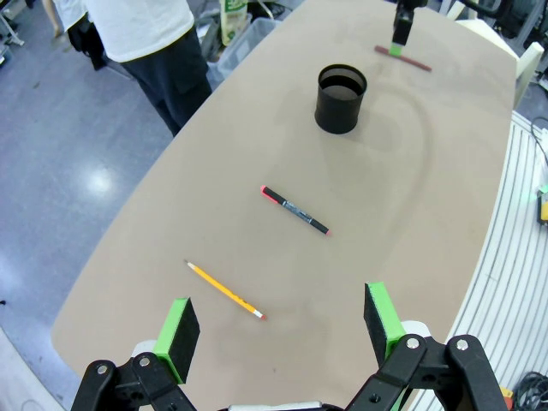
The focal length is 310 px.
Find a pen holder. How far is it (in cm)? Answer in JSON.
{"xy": [341, 83], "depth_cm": 52.0}
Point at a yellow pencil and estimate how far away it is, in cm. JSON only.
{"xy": [197, 269], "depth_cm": 48.4}
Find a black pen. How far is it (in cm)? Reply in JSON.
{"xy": [272, 196], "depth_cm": 51.4}
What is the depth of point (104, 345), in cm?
45.4
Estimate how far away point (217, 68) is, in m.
1.625
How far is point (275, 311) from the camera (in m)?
0.462
